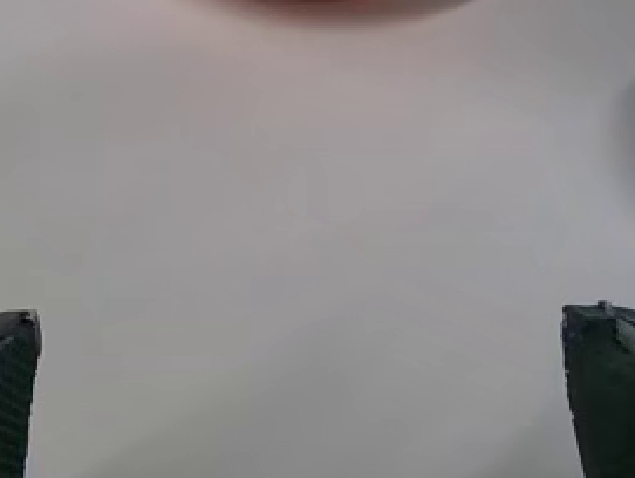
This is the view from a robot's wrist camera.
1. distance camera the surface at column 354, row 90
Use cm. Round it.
25 centimeters
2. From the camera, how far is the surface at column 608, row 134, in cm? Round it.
25 centimeters
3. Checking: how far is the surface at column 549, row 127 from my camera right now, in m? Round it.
0.25 meters
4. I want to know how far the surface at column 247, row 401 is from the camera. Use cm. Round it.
16 centimeters
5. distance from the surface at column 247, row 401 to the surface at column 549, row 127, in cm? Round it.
13 centimeters
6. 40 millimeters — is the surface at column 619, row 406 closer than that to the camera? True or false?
false
